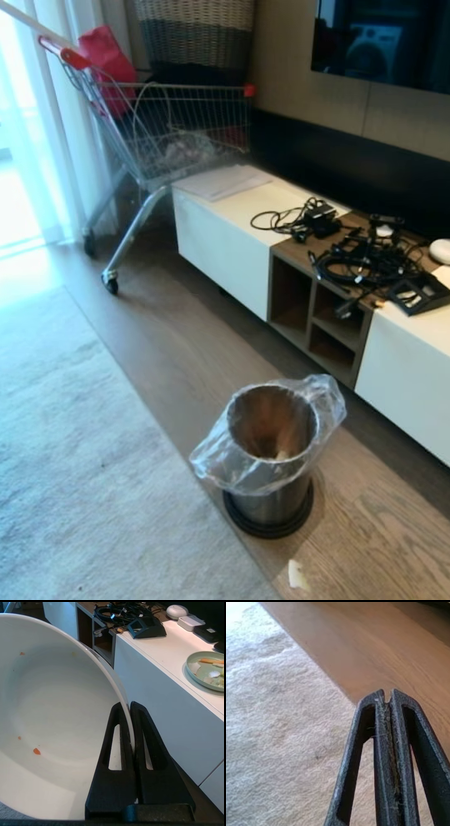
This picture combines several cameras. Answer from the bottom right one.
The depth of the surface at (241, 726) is 106.7 cm.
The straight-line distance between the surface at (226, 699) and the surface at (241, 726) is 10.9 cm.
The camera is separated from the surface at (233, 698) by 113.7 cm.
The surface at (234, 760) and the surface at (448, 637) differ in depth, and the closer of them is the surface at (234, 760).
